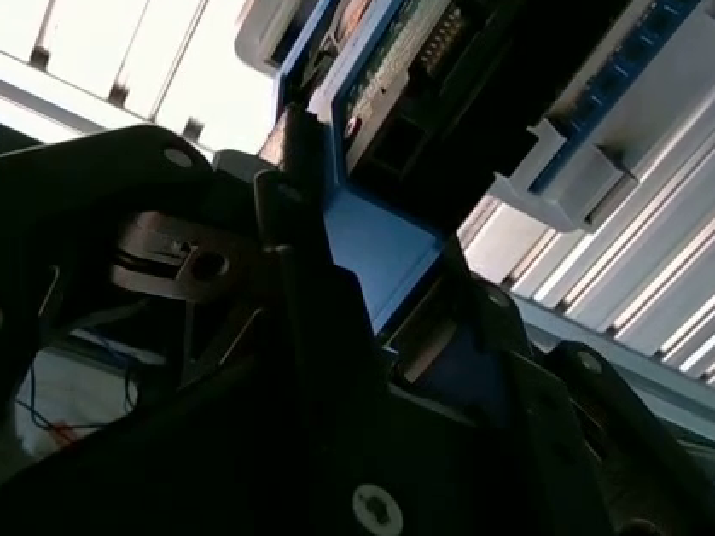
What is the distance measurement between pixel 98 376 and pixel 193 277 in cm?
128.5

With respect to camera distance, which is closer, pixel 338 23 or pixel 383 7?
pixel 383 7

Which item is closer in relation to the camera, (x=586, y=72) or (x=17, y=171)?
(x=17, y=171)

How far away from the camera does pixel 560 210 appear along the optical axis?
354 mm

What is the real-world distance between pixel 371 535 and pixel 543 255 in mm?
341

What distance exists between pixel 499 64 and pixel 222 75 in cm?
23.0

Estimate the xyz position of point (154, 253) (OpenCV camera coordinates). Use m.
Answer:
(-0.031, -0.002, 0.102)

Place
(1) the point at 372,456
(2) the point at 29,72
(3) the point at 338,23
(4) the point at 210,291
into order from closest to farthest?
(1) the point at 372,456, (4) the point at 210,291, (3) the point at 338,23, (2) the point at 29,72

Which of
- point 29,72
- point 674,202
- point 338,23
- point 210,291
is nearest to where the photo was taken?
point 210,291

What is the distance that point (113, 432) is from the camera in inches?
2.62

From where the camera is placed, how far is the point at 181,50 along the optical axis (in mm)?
307

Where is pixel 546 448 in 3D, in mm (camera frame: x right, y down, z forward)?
(23, 22, 86)

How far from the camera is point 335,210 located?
0.123 meters

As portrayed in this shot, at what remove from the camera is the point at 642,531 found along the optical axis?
102 millimetres

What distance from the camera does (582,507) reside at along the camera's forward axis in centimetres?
8.0

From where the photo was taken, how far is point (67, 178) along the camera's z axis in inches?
3.56

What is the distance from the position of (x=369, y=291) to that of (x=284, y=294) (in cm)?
4.8

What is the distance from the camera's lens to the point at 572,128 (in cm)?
32.1

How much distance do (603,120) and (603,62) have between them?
0.029 meters

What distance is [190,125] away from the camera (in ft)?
1.080

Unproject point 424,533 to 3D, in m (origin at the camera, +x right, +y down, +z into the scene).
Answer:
(0.006, 0.026, 0.068)

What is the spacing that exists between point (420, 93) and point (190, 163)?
0.041m

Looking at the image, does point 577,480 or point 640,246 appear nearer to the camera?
point 577,480
